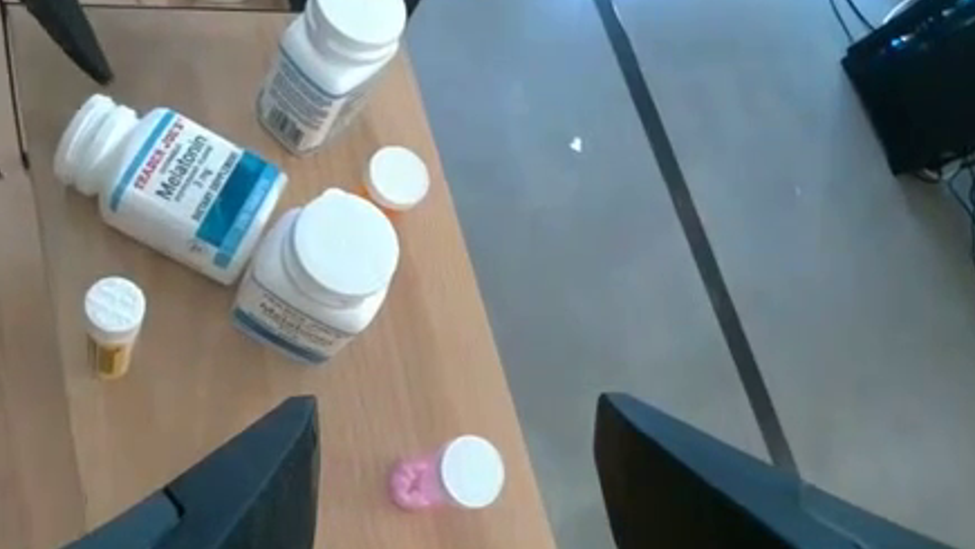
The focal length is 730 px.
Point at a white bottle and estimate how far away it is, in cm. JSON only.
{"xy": [189, 189], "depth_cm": 28.3}
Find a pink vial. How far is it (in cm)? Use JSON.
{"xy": [458, 476], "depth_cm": 26.7}
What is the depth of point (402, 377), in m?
0.34
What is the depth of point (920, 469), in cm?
190.5
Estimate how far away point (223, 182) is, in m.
0.28
